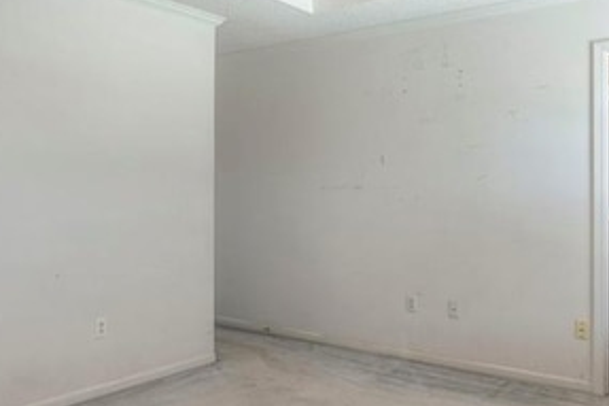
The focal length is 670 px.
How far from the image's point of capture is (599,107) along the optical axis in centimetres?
405

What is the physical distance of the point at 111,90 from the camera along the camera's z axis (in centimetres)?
387

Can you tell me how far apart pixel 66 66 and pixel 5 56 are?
1.22ft

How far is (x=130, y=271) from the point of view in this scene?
4.02 meters

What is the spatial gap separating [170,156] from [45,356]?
4.81 feet

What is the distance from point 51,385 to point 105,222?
95 centimetres

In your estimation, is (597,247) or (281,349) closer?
(597,247)

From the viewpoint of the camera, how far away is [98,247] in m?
3.81

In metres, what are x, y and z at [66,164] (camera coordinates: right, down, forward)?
(-1.32, -0.21, 3.61)

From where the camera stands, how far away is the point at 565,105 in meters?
4.17

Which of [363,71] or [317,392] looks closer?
[317,392]

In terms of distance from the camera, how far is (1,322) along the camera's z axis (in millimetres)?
3287

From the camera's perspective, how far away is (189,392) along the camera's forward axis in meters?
3.94

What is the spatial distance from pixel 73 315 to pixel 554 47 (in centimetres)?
327

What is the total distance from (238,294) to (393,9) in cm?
271

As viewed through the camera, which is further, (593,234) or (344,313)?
(344,313)

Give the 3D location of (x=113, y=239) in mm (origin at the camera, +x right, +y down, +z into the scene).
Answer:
(-1142, 213, 3906)

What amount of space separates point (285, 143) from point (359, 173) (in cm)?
74

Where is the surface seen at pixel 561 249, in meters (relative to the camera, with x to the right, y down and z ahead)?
(1.55, 0.28, 4.20)

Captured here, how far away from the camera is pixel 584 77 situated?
411 centimetres

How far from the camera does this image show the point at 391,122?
4860 mm
